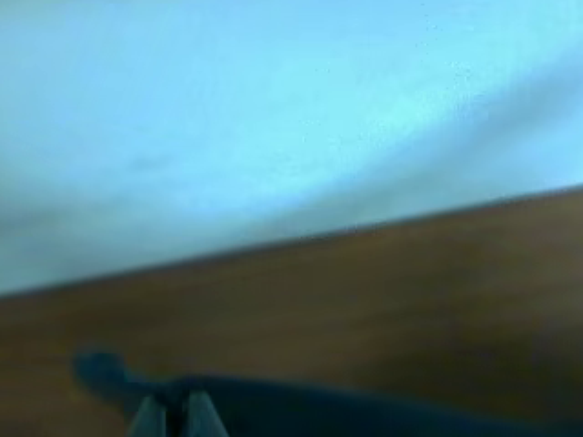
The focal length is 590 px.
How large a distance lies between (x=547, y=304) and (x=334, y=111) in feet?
0.921

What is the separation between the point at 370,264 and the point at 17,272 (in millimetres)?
392

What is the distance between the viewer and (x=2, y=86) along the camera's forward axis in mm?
428

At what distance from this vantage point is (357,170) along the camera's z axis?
0.595m

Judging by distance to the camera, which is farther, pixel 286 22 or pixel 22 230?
pixel 22 230

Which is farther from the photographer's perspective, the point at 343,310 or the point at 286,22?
the point at 343,310

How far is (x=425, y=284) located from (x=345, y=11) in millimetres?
303

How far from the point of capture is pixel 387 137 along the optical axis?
562 mm

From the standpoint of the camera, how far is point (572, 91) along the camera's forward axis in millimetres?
559

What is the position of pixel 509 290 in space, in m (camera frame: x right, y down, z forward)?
(0.207, 0.070, 0.621)

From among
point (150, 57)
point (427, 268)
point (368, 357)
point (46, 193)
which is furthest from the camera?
point (427, 268)

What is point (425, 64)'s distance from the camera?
1.634 feet

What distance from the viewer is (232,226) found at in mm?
633

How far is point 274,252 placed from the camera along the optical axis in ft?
2.187

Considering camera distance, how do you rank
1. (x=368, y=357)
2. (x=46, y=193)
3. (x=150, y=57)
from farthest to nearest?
(x=368, y=357), (x=46, y=193), (x=150, y=57)

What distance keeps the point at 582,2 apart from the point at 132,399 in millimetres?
517

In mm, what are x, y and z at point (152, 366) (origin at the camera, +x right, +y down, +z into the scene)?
(-145, 154, 601)

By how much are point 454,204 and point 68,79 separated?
1.398 ft

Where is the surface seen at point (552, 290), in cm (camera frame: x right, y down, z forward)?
(24.5, 6.9, 61.8)

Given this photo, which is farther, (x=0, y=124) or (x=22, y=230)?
(x=22, y=230)

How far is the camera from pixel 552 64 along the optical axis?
527 mm

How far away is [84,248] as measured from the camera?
24.40 inches

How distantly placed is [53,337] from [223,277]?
20.1 cm
